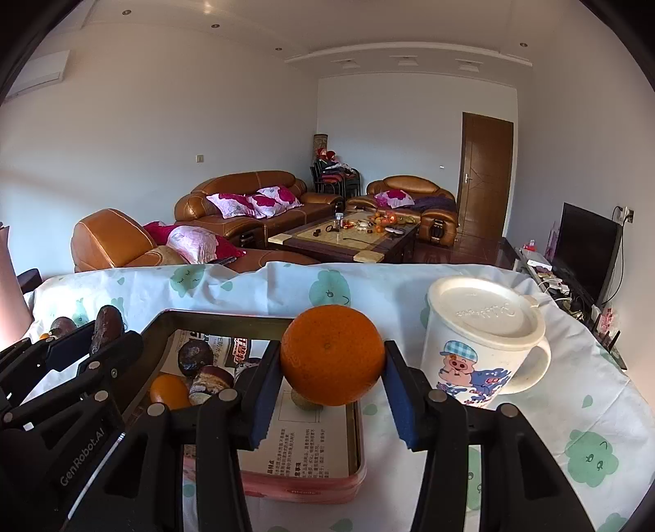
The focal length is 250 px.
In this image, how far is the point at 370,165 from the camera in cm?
402.2

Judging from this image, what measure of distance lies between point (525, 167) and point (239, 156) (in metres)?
4.082

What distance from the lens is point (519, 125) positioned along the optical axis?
2.615m

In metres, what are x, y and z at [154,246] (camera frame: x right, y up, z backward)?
(-0.868, 0.174, -1.016)

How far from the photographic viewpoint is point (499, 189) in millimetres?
3291

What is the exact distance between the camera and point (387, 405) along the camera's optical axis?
0.629 feet

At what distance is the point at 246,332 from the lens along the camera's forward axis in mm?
241

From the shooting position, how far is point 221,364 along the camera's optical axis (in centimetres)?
22.4

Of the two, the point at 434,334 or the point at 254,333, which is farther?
the point at 254,333

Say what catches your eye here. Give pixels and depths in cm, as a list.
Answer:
- mug (479, 344): 13.0 cm

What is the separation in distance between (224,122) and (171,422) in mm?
3368

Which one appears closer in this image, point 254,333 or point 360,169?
point 254,333

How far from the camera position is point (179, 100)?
5.899 ft

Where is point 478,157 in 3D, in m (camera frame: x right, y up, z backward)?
(2.435, 2.053, -3.240)

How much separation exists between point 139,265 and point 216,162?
2228 mm

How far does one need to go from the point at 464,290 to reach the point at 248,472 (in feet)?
0.650

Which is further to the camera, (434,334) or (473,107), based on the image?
(473,107)

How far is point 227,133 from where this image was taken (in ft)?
8.349
